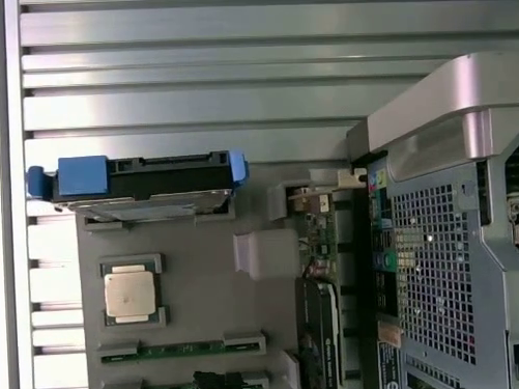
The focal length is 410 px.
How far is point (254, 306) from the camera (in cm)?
37.1
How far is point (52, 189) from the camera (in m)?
0.225
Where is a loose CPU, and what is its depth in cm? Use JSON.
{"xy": [128, 295], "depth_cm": 35.6}
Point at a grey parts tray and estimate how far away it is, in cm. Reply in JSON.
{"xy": [211, 293], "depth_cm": 37.1}
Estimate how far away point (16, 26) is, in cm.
38.2
